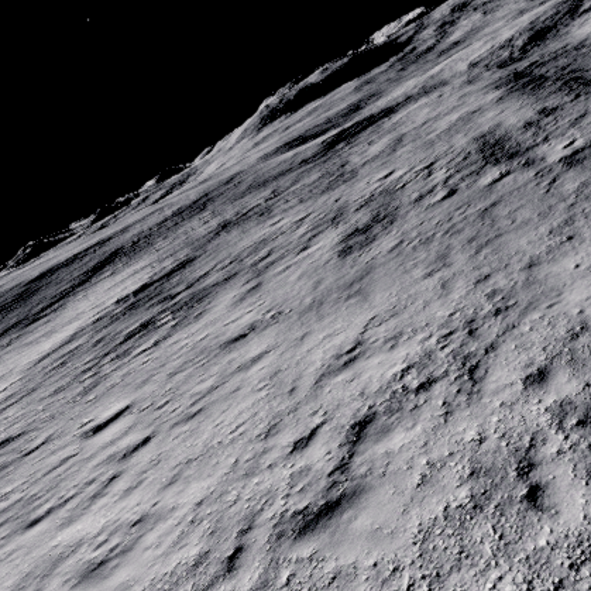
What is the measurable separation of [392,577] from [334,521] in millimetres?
1272

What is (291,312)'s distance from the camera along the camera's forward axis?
15309mm

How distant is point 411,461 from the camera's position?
22.6ft

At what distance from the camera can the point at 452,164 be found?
21.9 meters

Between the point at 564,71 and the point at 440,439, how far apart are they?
29995 mm

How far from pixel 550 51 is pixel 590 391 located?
40.9 meters

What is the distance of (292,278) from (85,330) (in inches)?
670

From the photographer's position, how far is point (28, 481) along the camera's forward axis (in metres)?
12.9

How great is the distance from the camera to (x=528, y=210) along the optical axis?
13.4 meters

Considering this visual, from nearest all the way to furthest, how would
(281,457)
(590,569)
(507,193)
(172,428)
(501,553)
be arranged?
1. (590,569)
2. (501,553)
3. (281,457)
4. (172,428)
5. (507,193)

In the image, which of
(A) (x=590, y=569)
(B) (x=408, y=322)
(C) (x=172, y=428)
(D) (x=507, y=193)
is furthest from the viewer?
(D) (x=507, y=193)

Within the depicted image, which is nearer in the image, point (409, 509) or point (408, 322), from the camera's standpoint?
point (409, 509)

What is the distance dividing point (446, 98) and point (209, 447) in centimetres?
3887

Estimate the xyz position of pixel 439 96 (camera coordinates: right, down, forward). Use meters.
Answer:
(13.91, -19.31, 41.85)

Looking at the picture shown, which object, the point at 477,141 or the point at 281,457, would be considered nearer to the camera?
the point at 281,457

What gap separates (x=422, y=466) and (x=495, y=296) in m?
4.87

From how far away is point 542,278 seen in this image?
9.79 meters

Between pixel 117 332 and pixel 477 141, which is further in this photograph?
pixel 117 332

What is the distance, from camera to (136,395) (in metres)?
15.2

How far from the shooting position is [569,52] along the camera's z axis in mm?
31521

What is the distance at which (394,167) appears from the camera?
2705 centimetres

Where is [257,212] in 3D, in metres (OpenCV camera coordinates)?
(-3.06, -6.80, 35.83)

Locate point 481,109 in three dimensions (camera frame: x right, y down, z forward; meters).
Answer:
(12.32, -12.37, 28.69)
